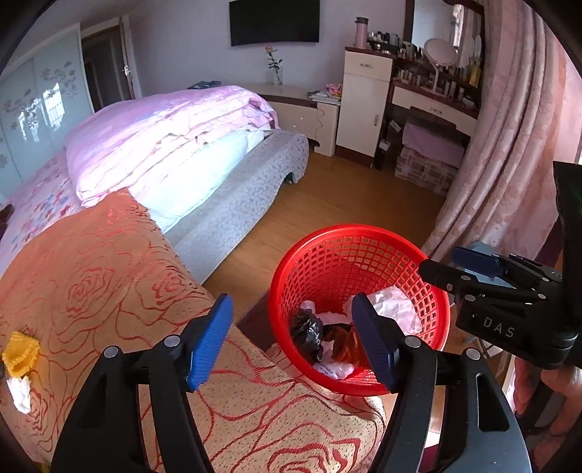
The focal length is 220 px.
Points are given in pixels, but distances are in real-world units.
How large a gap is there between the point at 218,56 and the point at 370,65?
1.721 metres

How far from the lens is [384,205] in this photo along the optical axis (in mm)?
1152

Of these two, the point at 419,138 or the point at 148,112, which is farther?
the point at 419,138

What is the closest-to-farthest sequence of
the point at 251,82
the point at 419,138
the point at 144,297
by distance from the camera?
the point at 144,297
the point at 419,138
the point at 251,82

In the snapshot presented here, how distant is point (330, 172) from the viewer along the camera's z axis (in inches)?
53.16

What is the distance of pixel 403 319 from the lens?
0.784 ft

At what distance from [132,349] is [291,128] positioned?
64.24 inches

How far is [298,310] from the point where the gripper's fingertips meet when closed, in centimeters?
17.5

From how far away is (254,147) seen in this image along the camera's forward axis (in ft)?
3.098

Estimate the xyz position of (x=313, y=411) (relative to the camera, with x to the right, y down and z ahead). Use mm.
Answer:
(14, 108, 114)

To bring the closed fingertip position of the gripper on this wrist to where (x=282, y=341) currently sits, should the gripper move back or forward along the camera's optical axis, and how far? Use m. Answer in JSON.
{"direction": "forward", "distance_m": 0.060}

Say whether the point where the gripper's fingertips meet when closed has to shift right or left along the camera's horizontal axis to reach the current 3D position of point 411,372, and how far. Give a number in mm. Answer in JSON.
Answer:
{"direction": "right", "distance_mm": 39}

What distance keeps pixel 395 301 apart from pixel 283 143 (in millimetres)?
920

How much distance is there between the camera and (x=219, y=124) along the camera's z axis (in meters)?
0.733

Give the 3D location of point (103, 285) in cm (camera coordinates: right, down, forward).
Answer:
(-18.9, 4.3, 16.4)

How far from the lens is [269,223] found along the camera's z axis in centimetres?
104.7

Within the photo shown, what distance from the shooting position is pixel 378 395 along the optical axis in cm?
15.3

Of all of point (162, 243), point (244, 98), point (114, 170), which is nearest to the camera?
point (162, 243)

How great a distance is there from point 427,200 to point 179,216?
133.4cm

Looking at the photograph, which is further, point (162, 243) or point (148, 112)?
point (148, 112)

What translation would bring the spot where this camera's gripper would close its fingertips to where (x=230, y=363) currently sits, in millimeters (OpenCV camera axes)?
(-41, 48, 3)

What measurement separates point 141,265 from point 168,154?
0.570 m

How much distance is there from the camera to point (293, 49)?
1316mm

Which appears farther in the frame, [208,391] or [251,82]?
[251,82]

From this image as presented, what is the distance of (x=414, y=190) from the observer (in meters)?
1.252

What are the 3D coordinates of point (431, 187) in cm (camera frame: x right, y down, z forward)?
(92.8, -36.0, 124.7)

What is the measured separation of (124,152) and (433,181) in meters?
1.598
